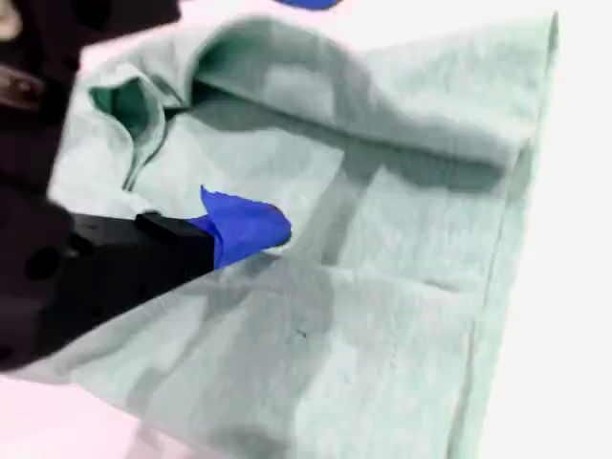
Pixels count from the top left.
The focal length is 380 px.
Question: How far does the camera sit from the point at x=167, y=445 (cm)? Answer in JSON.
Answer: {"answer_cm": 13.4}

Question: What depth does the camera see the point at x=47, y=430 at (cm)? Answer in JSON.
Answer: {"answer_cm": 16.8}

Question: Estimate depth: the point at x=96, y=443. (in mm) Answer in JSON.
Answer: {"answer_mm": 151}

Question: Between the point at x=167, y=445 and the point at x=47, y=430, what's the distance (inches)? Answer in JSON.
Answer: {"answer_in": 3.0}

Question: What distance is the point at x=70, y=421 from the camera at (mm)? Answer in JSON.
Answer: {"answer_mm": 163}

